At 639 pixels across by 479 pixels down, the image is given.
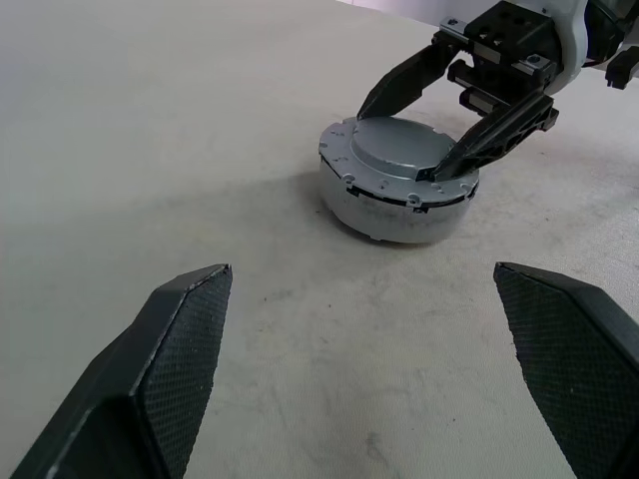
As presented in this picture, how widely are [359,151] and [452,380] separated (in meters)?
0.127

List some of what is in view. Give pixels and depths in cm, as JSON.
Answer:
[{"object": "lid", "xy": [401, 147], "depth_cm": 22.1}]

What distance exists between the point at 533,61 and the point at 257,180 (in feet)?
0.580

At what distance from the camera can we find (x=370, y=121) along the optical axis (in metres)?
0.242

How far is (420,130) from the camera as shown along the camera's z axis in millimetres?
238

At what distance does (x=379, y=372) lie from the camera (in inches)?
6.94

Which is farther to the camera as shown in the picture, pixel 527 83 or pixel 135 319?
pixel 527 83

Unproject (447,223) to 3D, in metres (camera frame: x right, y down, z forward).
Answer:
(0.069, -0.011, 0.219)

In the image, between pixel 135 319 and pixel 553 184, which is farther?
pixel 553 184

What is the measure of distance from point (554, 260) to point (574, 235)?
0.131ft

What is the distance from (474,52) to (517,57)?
0.027m

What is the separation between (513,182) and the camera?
1.024 ft

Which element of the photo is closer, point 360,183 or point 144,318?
point 144,318

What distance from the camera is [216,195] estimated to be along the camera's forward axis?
0.836 ft

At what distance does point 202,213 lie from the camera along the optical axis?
24.1 cm

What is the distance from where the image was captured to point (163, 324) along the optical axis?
6.6cm

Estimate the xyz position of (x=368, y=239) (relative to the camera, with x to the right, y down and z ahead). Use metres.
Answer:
(0.028, -0.002, 0.241)

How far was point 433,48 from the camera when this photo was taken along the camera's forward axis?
0.236 m
